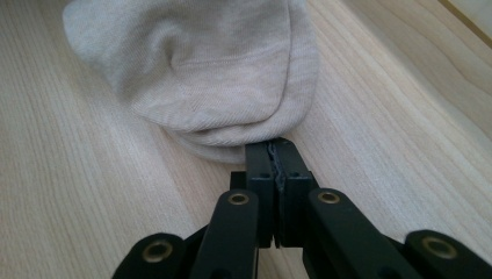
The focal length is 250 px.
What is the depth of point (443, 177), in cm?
10.9
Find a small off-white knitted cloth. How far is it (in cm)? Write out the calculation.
Location: (205, 63)
Edges: (109, 81), (315, 81)
Span in pixels = 315 - 109 = 206 px
True span ~ 7.0 cm
Distance = focal length * true span / span in pixels = 250 * 7.0 / 206 = 8.5 cm
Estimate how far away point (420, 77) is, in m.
0.12
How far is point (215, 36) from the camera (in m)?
0.09
